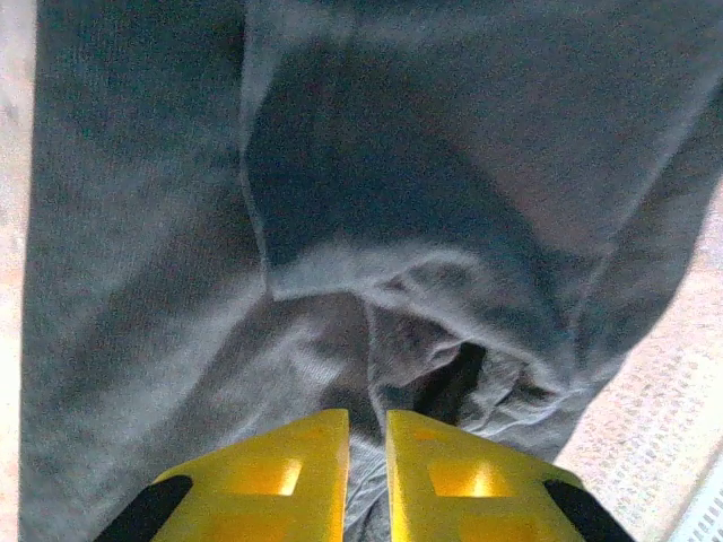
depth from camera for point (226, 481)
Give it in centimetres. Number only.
6.3
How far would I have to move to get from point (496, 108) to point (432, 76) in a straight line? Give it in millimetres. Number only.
23
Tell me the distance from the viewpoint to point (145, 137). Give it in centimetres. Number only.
9.7
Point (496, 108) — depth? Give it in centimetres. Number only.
12.8
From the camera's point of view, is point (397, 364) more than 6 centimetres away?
Yes.
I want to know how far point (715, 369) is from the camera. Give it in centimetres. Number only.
31.8
